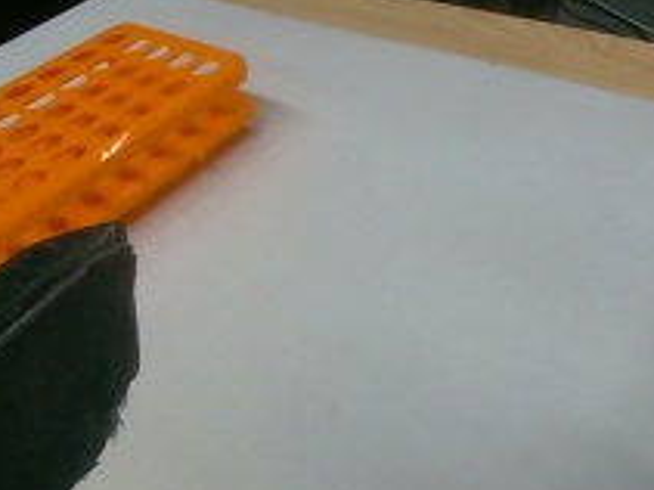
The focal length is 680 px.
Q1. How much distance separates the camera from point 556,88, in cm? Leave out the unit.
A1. 38.3

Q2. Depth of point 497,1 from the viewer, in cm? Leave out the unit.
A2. 159.0

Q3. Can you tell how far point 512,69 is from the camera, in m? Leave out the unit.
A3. 0.406

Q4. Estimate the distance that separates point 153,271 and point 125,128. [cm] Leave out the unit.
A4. 7.5

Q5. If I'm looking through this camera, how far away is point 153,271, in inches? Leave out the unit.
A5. 13.4

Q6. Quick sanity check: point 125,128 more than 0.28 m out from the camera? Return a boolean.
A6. True

